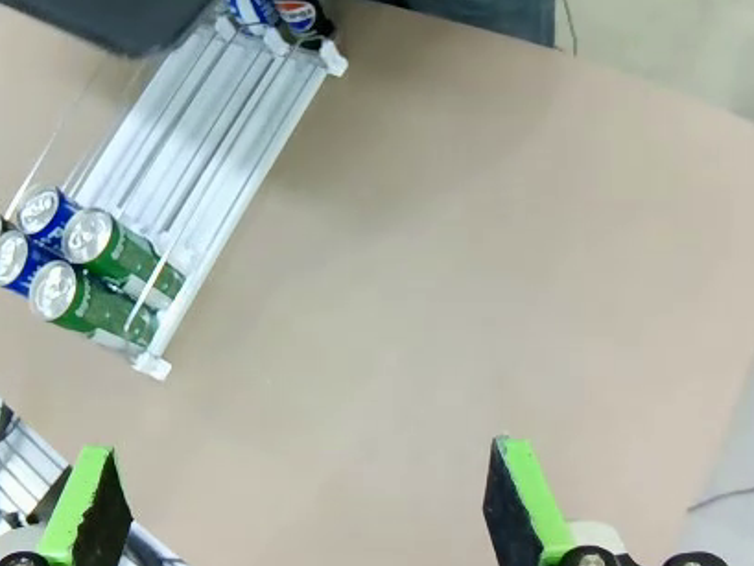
1. How much distance separates the camera from the can rack at (185,159)? Tell me briefly.
Estimated at 714 mm.
2. what depth is the green can at (67,297) at
Tell me briefly.
Looks like 527 mm.
3. Give your best guess for how wide the green can at (67,297) is. Tell me briefly.
About 46 mm, judging by the image.
